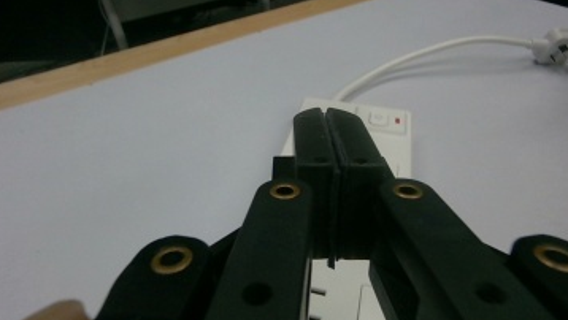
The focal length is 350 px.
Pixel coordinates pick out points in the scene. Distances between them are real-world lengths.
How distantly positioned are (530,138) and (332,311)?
23.1 centimetres

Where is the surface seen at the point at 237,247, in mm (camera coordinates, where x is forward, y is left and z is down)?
(63, 8, 16)

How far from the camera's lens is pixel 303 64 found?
376mm

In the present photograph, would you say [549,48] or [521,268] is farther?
[549,48]

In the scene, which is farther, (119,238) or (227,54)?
(227,54)

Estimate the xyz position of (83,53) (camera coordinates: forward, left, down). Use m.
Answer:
(1.868, 1.068, -0.573)

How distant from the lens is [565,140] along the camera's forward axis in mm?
269

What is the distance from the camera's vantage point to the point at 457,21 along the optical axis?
0.451 metres

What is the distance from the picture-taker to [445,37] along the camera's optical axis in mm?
416

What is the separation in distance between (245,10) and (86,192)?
7.208 ft

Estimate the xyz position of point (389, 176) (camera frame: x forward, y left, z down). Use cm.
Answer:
(8.6, -2.7, 0.4)

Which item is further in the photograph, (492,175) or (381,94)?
(381,94)

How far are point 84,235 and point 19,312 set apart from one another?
0.163ft

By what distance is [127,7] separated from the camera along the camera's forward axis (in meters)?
1.602

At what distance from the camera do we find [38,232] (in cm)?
22.5

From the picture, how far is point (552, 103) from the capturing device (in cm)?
30.7

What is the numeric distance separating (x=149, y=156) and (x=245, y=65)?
0.515ft

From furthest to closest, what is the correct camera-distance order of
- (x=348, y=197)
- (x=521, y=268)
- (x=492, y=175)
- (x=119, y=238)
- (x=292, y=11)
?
(x=292, y=11) > (x=492, y=175) > (x=119, y=238) > (x=348, y=197) > (x=521, y=268)

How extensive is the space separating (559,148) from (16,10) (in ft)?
7.136

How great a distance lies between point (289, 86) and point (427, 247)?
0.299m

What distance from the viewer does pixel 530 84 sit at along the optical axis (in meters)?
0.330

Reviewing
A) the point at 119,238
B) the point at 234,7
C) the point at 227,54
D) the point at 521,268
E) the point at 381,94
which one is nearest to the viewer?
the point at 521,268

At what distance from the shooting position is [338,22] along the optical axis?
455 mm
